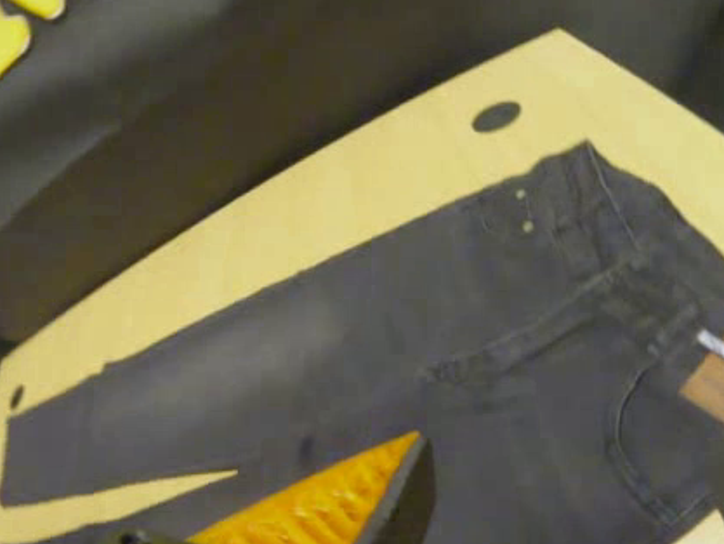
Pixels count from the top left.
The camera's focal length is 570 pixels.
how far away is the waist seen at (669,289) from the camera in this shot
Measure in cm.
I'd estimate 28.5 centimetres.
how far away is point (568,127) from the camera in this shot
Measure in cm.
I'd estimate 44.5 centimetres.
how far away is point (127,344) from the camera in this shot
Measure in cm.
I'd estimate 62.1 centimetres.
